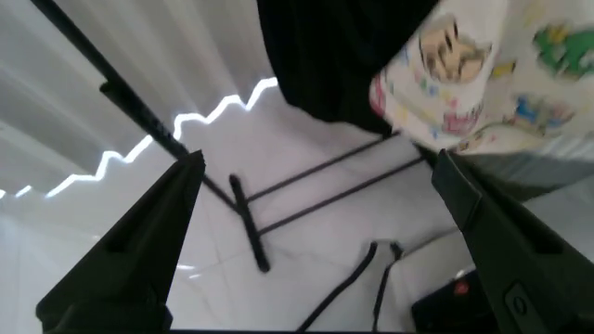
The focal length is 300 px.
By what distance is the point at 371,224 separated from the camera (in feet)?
3.449

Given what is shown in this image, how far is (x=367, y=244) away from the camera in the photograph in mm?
1028

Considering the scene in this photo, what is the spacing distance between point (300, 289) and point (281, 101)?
0.755 meters

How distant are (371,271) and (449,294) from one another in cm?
30.0

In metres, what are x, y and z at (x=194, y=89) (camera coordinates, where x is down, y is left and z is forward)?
(-0.323, 0.420, 1.236)

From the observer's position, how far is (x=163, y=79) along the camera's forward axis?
45.00 inches

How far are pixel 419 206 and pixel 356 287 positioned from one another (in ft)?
1.161

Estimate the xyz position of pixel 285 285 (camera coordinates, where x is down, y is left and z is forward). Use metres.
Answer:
(0.392, 0.037, 1.003)

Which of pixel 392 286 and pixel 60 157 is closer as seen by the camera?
pixel 392 286

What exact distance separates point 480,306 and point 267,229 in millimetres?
668

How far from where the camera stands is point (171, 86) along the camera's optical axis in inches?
46.51

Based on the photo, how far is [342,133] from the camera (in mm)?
1212

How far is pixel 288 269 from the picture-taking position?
1.023 m

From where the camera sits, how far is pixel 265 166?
3.911 feet

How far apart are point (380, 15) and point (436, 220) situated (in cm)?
78.5

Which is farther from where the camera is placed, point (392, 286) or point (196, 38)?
point (196, 38)

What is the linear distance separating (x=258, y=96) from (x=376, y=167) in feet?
1.943

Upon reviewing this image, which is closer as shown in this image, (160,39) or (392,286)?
(392,286)

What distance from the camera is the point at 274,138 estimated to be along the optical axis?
123.7 centimetres

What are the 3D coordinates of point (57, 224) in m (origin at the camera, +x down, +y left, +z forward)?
(0.229, 0.957, 1.187)

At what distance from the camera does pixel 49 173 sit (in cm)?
125.8
